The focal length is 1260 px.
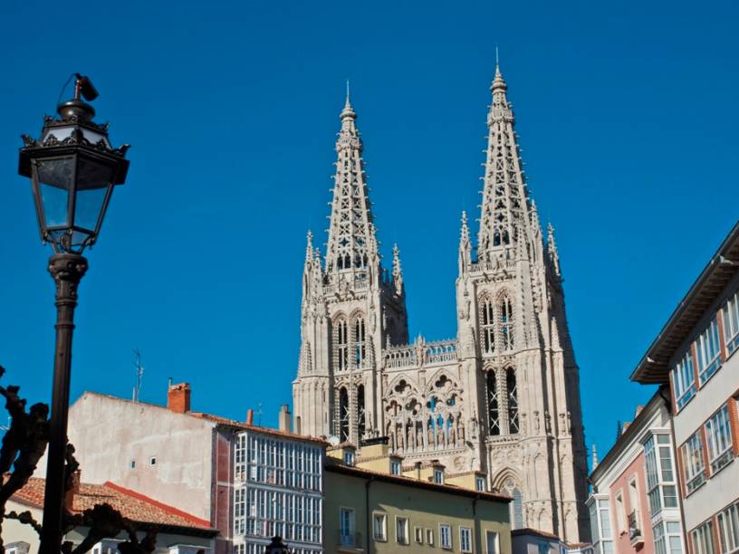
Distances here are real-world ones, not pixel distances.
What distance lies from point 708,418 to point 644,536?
7.39 metres

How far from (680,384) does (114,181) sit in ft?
81.2

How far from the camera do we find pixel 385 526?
2029 inches

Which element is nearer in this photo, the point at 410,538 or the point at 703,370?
the point at 703,370

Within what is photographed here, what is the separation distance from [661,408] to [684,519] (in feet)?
10.6

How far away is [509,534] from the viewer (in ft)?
189

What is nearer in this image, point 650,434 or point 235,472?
point 650,434

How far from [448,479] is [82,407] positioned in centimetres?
2564

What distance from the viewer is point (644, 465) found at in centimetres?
3520

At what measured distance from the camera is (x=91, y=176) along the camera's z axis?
9.28m

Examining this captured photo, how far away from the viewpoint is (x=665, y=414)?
33.5m

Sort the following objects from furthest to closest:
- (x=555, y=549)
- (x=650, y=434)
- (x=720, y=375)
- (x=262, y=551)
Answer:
(x=555, y=549) → (x=262, y=551) → (x=650, y=434) → (x=720, y=375)

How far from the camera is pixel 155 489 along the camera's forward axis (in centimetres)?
4762

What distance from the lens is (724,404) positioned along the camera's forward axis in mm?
27388

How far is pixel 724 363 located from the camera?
2756cm

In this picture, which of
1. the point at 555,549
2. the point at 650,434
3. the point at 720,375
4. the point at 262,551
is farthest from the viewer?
the point at 555,549

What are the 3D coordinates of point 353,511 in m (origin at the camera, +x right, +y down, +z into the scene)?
(-0.64, 9.45, 51.04)

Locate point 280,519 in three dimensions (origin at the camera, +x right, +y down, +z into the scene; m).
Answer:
(-3.38, 9.17, 47.87)

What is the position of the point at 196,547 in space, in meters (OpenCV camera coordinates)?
(-5.88, 9.16, 42.88)

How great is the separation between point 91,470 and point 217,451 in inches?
270

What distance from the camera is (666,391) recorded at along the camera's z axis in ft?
108

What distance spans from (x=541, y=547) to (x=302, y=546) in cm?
2099
